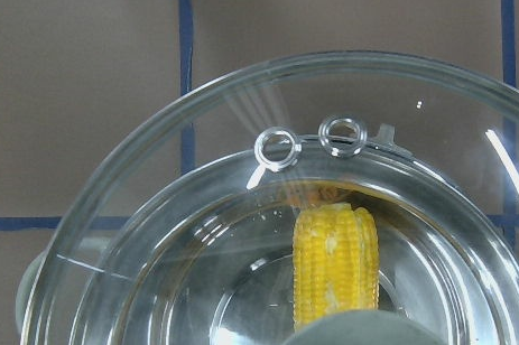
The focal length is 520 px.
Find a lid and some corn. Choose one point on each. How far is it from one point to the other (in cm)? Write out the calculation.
Lid: pixel (190, 262), depth ≈ 28.0 cm
Corn: pixel (334, 236), depth ≈ 29.2 cm
Offset in the image plane ≈ 7.9 cm
Depth offset = 29.2 - 28.0 = 1.2 cm
Total distance = √(offset in the image plane² + depth offset²) = √(7.9² + 1.2²) = 8.0 cm
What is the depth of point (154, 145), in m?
0.203
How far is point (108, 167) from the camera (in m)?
0.198
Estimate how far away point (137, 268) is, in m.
0.250
